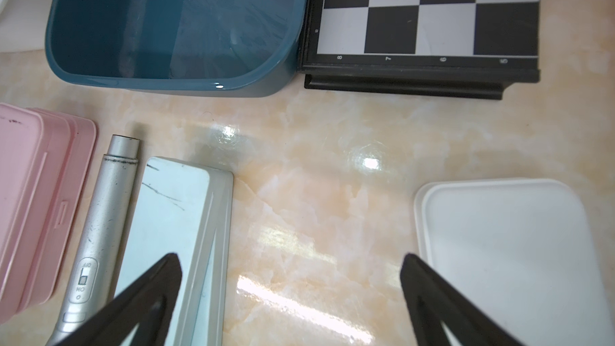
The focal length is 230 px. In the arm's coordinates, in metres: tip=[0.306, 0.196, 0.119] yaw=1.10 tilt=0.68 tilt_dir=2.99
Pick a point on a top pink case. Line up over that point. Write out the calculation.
Top pink case: at (34, 146)
Spot straight below the gripper: (322, 226)
Gap right in the picture ≈ -0.271 m
Gap up in the picture ≈ 0.065 m
Picture right, in the arm's axes = (cos(yaw), sin(yaw)) = (cos(1.10), sin(1.10)) = (0.454, 0.891)
Picture up, in the arm's axes = (-sin(yaw), cos(yaw)) = (-0.891, 0.454)
Move = gap right × picture right + gap up × picture up = -0.271 × (0.454, 0.891) + 0.065 × (-0.891, 0.454) = (-0.181, -0.212) m
Goal = tip + move = (0.306, 0.196) + (-0.181, -0.212) = (0.125, -0.016) m
Length of the move = √((-0.181)² + (-0.212)²) = 0.279 m
Already lined up (within 0.02 m)? 0.279 ≥ 0.02, so no
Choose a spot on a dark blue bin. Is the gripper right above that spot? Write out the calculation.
Dark blue bin: at (181, 21)
Spot straight below the gripper: (322, 226)
Gap right in the picture ≈ -0.158 m
Gap up in the picture ≈ 0.205 m
Picture right, in the arm's axes = (cos(yaw), sin(yaw)) = (cos(1.10), sin(1.10)) = (0.454, 0.891)
Picture up, in the arm's axes = (-sin(yaw), cos(yaw)) = (-0.891, 0.454)
Move = gap right × picture right + gap up × picture up = -0.158 × (0.454, 0.891) + 0.205 × (-0.891, 0.454) = (-0.254, -0.048) m
Goal = tip + move = (0.306, 0.196) + (-0.254, -0.048) = (0.052, 0.148) m
Length of the move = √((-0.254)² + (-0.048)²) = 0.258 m
Lined up (within 0.02 m)? 0.258 ≥ 0.02, so no
